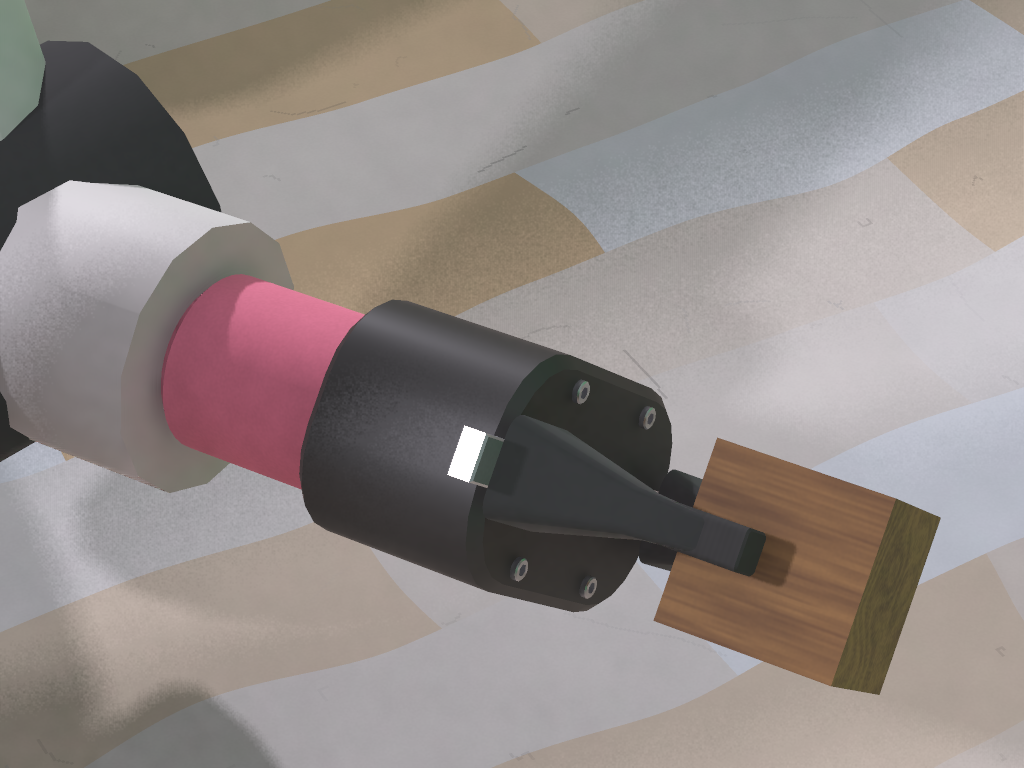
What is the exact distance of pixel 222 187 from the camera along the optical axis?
0.913 metres

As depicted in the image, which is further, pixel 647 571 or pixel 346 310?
pixel 647 571

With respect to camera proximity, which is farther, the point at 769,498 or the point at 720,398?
the point at 720,398

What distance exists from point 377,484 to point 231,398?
5.7 cm

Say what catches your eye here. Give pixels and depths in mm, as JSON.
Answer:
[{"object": "cube", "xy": [805, 571], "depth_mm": 610}]

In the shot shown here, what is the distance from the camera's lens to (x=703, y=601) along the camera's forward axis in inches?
24.28

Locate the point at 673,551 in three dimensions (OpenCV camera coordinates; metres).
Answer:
(0.035, 0.036, 0.669)

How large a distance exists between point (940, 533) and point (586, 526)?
8.74 inches

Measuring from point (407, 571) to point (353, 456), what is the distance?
6.44 inches

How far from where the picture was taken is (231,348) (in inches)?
26.60

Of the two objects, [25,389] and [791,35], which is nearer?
[25,389]

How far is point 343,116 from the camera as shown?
941mm

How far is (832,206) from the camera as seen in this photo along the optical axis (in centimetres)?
91.2

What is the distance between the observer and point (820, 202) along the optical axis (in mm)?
913

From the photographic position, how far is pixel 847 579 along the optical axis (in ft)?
1.991

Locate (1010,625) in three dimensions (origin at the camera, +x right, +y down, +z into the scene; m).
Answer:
(0.126, 0.061, 0.784)

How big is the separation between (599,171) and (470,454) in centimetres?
33.2

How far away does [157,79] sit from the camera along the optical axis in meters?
0.953
